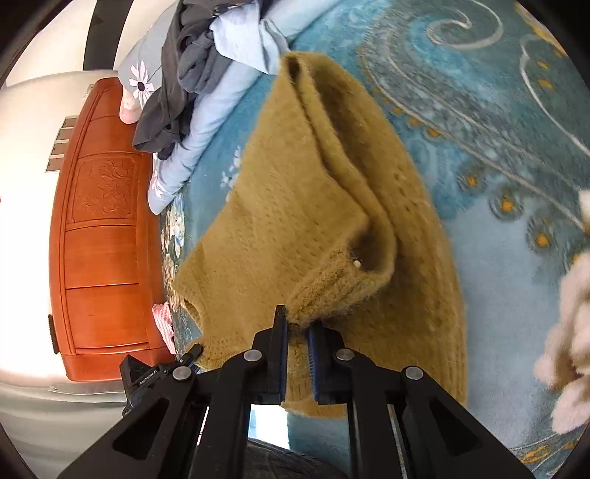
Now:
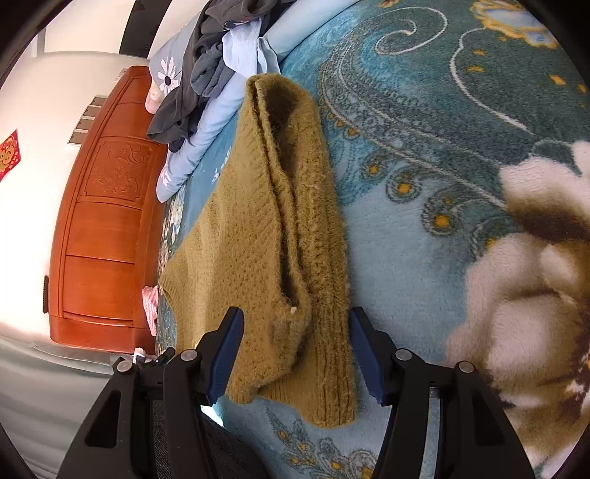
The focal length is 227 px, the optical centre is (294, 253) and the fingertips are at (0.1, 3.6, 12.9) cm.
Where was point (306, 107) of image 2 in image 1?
[360, 94]
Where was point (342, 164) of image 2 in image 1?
[431, 170]
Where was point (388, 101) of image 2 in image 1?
[469, 103]
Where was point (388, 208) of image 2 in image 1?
[495, 226]
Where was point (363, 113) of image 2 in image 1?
[441, 112]
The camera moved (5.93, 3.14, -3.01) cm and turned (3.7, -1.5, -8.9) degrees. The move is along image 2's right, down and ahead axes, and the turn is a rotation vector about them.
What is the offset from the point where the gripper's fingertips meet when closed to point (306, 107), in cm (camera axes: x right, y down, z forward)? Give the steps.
Match in image 1: (360, 94)
Lens distortion: too large to triangulate
Depth by eye ~ 16.0 cm
Right of the camera ~ 1.0 cm
Down from the camera ~ -12.1 cm
Offset = (right, down, depth) - fingertips = (1.0, -12.1, 16.0) - (0.1, 3.6, 12.9) = (0.9, -15.7, 3.1) cm
Between the fingers? no
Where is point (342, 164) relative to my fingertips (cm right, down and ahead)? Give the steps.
Match in image 1: (431, 170)
Lens distortion: too large to triangulate
Depth by eye ~ 14.3 cm
Right of the camera ~ 3.3 cm
Down from the camera ~ -6.1 cm
Offset = (right, down, depth) - fingertips = (3.3, -6.1, 14.3) - (0.1, 3.6, 12.9) = (3.2, -9.7, 1.4) cm
Between the fingers? no
